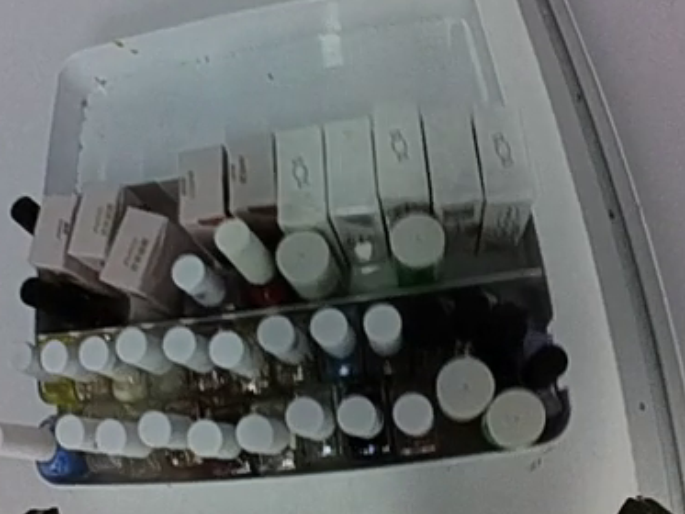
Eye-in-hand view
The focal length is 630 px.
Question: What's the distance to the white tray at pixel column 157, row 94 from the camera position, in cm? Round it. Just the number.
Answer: 39

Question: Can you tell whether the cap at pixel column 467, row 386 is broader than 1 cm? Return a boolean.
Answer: true

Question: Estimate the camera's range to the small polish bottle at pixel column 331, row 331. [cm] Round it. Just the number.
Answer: 25

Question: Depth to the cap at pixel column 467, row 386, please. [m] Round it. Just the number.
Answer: 0.24

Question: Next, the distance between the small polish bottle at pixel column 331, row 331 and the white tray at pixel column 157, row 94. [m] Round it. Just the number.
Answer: 0.22

